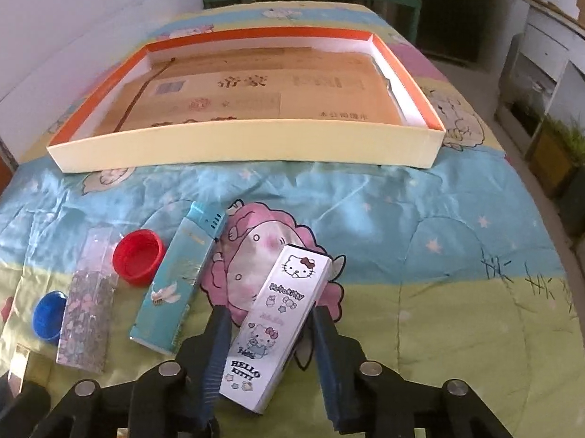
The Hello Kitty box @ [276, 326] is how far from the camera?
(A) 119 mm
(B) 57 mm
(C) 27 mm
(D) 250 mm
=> (A) 119 mm
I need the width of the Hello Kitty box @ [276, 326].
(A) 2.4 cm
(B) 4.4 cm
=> (A) 2.4 cm
